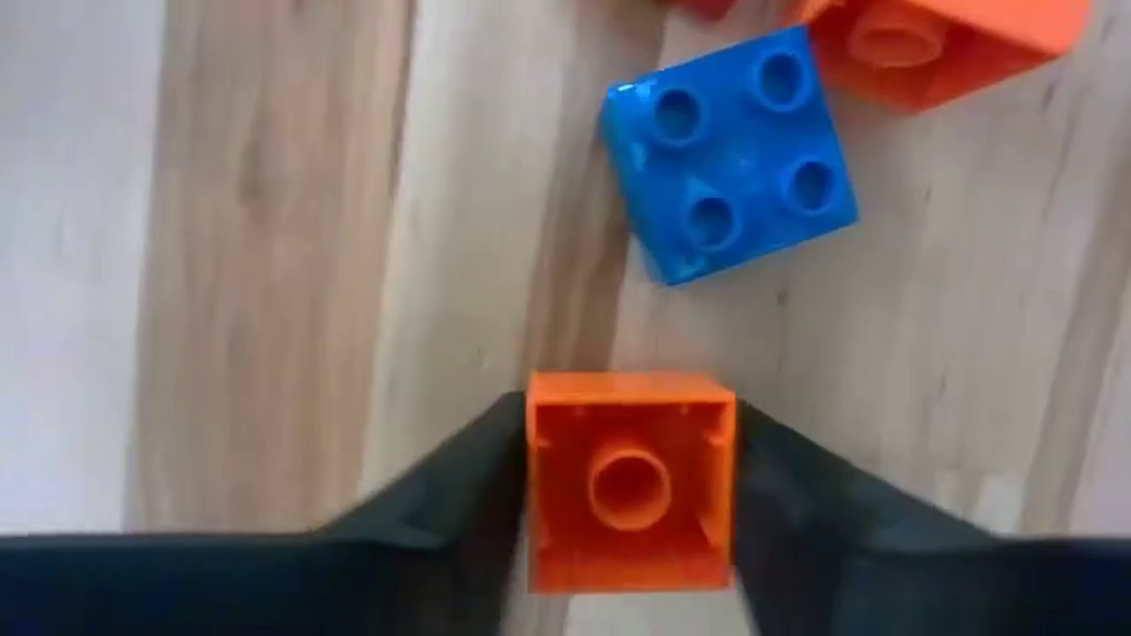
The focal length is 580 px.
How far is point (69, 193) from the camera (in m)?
0.098
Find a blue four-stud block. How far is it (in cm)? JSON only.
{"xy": [720, 138], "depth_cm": 8.2}
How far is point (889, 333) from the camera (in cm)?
10.8
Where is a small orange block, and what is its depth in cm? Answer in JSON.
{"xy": [630, 431], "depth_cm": 9.0}
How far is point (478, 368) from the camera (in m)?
0.105
